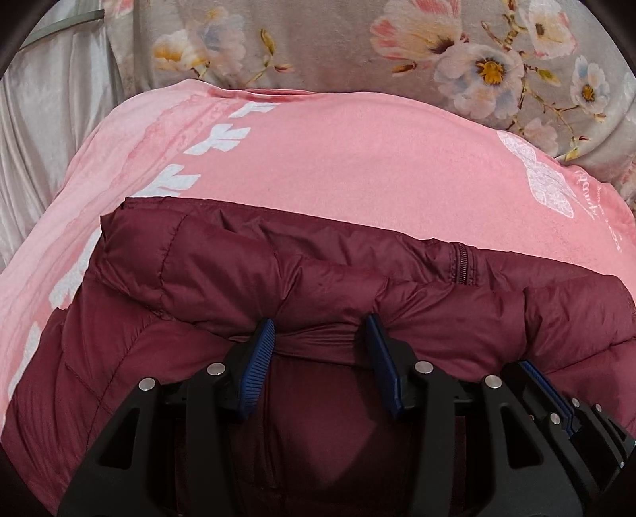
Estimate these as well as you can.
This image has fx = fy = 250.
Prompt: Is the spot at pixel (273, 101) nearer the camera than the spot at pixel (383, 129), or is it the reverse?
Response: spot at pixel (383, 129)

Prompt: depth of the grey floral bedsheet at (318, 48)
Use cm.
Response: 35.9

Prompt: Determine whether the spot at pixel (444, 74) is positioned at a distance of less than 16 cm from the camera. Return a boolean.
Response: false

